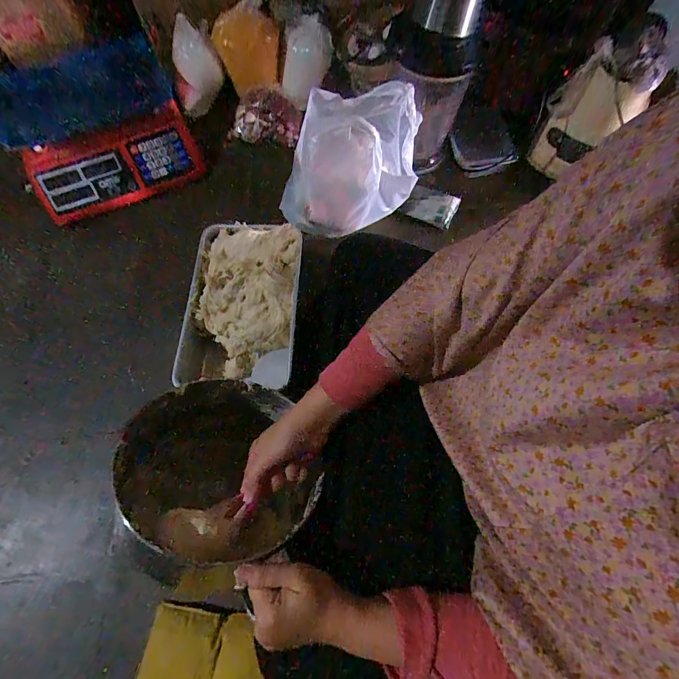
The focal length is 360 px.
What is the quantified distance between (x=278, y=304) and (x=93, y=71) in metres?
0.56

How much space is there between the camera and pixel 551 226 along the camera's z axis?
0.763ft

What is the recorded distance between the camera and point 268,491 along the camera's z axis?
393 mm

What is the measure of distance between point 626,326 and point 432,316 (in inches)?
6.73

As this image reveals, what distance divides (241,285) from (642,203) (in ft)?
1.66

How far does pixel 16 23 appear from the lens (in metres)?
0.60

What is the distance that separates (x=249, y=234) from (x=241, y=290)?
0.11m

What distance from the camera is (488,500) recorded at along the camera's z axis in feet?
1.10

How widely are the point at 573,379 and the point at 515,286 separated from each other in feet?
0.29

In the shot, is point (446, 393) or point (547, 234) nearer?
point (547, 234)

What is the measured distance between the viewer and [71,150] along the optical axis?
0.69 metres

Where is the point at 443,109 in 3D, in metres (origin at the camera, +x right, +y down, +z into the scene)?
(0.186, -0.413, 0.644)

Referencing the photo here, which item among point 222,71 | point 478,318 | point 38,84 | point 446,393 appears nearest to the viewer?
point 478,318

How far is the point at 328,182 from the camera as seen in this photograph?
60.2 centimetres

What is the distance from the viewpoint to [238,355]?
608 mm

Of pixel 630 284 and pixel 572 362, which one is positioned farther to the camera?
pixel 572 362

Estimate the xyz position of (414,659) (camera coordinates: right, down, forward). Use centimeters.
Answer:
(6.6, 28.1, 31.5)

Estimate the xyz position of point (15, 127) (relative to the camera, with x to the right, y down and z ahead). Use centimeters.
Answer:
(-58.8, -38.4, 65.0)

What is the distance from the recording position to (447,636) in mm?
320

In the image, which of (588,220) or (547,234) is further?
(547,234)

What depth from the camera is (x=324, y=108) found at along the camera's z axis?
51.3 cm

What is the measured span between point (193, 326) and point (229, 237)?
0.17 metres

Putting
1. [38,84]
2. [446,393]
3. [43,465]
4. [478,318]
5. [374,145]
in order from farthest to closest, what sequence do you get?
[38,84]
[43,465]
[374,145]
[446,393]
[478,318]
